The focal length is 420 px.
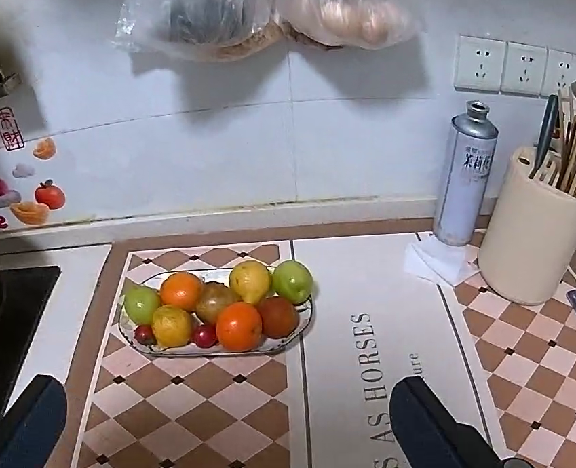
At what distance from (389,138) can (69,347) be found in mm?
607

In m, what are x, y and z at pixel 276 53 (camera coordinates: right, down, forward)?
(-0.010, -0.259, 0.565)

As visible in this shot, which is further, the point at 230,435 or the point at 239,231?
the point at 239,231

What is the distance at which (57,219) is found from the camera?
2.338 ft

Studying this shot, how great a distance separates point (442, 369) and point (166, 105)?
548 mm

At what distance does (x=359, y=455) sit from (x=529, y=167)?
44.8 cm

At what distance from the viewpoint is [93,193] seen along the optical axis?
68.6 cm

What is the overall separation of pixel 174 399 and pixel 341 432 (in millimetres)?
216

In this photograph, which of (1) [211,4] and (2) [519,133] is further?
(2) [519,133]

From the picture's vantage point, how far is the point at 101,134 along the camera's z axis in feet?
2.021

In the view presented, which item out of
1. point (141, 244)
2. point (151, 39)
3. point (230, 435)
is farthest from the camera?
point (141, 244)

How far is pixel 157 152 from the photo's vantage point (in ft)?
2.128

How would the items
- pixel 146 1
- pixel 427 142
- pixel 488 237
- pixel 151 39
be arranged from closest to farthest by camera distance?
1. pixel 146 1
2. pixel 151 39
3. pixel 488 237
4. pixel 427 142

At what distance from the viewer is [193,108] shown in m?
0.607

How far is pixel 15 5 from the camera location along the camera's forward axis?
0.451 metres

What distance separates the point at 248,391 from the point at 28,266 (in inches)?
20.13

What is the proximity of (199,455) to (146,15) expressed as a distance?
0.502m

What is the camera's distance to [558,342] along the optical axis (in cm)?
53.0

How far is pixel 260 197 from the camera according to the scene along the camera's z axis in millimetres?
728

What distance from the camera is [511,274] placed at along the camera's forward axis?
57.8cm

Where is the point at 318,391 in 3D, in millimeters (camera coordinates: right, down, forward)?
(42, 197, 501)

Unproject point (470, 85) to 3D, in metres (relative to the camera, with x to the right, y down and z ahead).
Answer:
(0.302, -0.242, 0.606)

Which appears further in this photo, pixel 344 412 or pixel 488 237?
pixel 488 237
